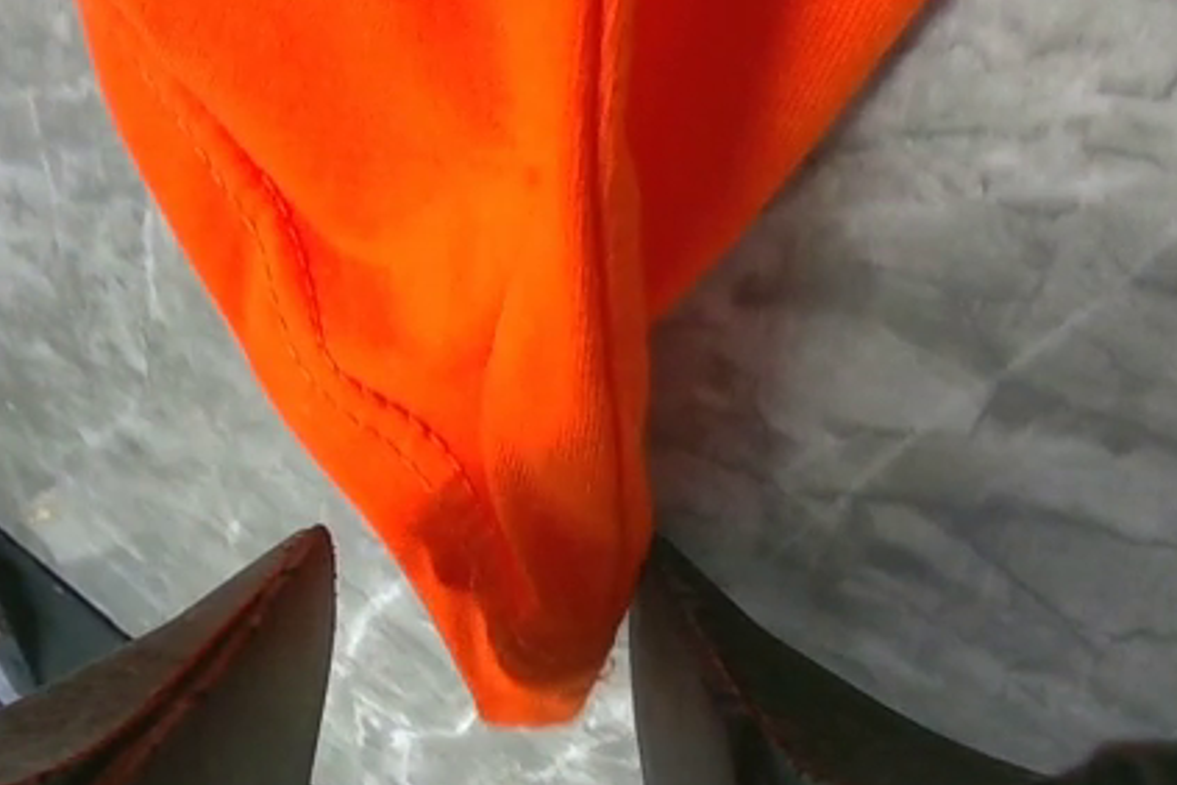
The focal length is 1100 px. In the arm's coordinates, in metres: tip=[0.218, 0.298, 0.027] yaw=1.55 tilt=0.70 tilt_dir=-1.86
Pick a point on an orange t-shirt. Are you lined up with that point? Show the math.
Orange t-shirt: at (468, 43)
Spot straight below the gripper: (478, 556)
Offset right in the image ≈ -0.004 m
Offset up in the image ≈ 0.067 m
Image right, in the arm's axes = (cos(yaw), sin(yaw)) = (cos(1.55), sin(1.55)) = (0.021, 1.000)
Image up, in the arm's axes = (-sin(yaw), cos(yaw)) = (-1.000, 0.021)
Move = offset right × image right + offset up × image up = -0.004 × (0.021, 1.000) + 0.067 × (-1.000, 0.021) = (-0.067, -0.003) m
Goal = tip + move = (0.218, 0.298) + (-0.067, -0.003) = (0.151, 0.295) m
Distance to move = √((-0.067)² + (-0.003)²) = 0.067 m
Lined up (within 0.02 m)? 0.067 ≥ 0.02, so no
